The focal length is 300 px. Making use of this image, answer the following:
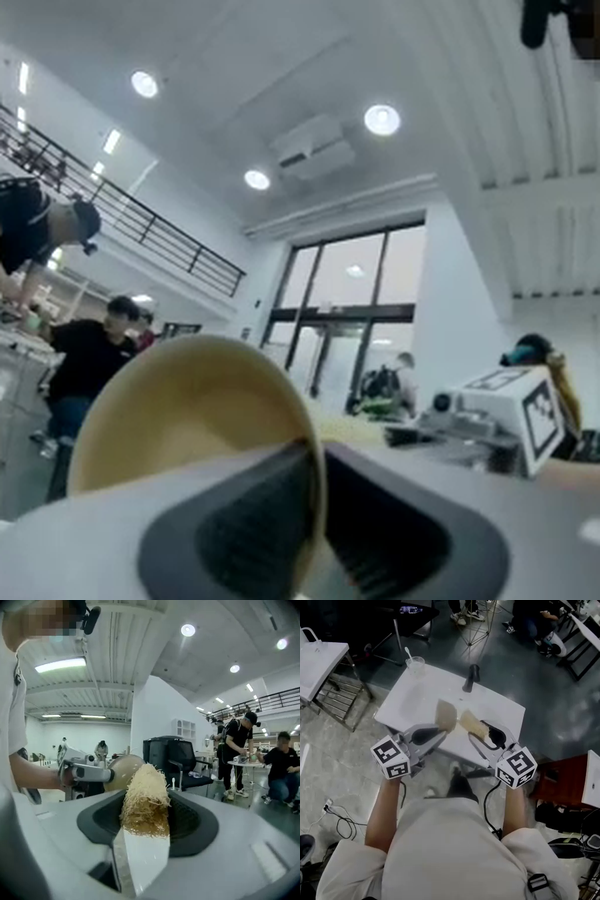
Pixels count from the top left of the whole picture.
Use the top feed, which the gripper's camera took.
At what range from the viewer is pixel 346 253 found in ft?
20.54

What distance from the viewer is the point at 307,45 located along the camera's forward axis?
155.25 inches

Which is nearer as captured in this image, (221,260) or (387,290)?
(387,290)

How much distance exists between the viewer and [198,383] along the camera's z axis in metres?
0.14

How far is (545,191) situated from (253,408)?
2624mm

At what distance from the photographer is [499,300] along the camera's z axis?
3.02m

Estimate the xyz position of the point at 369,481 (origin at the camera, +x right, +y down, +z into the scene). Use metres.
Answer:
(0.021, 0.055, 0.082)

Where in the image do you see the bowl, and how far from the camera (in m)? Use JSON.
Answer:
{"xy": [172, 413], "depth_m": 0.136}

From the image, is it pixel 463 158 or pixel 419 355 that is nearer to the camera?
pixel 463 158

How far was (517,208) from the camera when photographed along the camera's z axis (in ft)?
6.60

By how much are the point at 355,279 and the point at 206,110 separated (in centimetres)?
462.4

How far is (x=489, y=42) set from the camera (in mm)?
1162

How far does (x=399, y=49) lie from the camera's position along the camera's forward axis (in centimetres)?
122.0

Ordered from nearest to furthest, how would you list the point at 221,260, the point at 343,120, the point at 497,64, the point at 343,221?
the point at 497,64
the point at 343,120
the point at 343,221
the point at 221,260

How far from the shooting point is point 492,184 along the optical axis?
201.8 cm

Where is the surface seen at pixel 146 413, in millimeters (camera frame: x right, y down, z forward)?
(-74, 55, 133)

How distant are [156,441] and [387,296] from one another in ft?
17.29

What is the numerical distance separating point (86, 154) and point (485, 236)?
7621 millimetres
